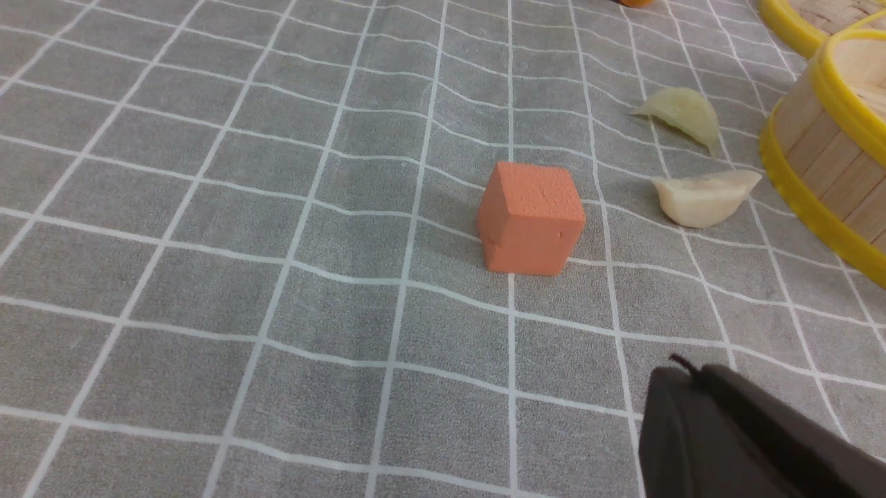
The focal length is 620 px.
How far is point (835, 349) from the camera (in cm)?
29.3
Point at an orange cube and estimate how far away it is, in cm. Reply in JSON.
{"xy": [532, 217], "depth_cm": 25.1}
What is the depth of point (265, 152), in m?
0.290
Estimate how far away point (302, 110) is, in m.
0.319
